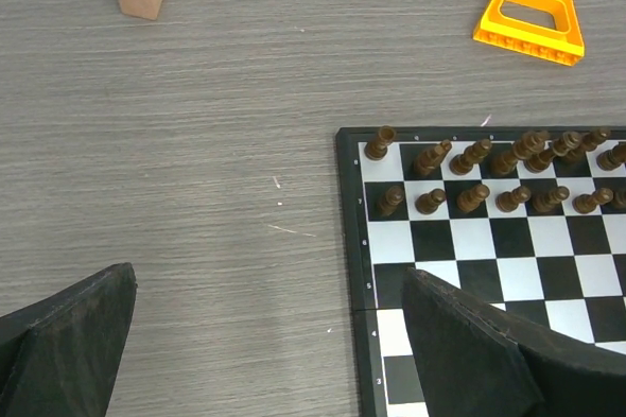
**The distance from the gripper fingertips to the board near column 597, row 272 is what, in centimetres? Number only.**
31.7

